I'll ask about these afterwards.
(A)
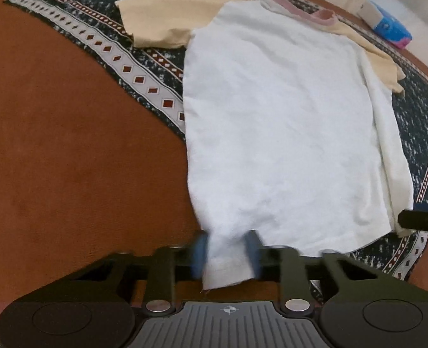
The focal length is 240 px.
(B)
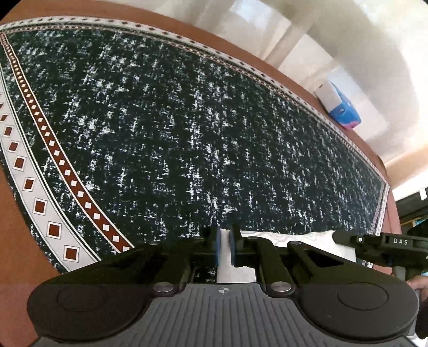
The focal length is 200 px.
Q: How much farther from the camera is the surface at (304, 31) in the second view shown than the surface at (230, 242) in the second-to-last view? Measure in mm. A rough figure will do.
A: 160 millimetres
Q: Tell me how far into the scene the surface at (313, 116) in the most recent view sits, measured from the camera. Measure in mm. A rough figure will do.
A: approximately 366 millimetres
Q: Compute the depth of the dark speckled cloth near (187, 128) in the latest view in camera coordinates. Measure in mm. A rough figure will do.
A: approximately 188 millimetres
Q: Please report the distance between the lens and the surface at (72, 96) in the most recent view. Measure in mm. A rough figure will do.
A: approximately 133 millimetres
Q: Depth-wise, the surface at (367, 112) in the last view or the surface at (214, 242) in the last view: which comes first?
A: the surface at (214, 242) in the last view
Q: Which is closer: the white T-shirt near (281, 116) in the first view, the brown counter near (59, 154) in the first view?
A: the brown counter
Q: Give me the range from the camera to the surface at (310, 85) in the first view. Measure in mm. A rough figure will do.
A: approximately 242 millimetres
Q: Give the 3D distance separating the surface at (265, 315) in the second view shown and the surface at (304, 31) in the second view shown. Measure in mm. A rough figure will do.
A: approximately 478 millimetres
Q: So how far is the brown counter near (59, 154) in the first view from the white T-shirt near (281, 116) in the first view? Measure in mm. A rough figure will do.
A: approximately 202 millimetres
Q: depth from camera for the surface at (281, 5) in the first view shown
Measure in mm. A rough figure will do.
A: approximately 284 millimetres
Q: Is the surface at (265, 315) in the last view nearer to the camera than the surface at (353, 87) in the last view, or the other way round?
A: the surface at (265, 315) in the last view
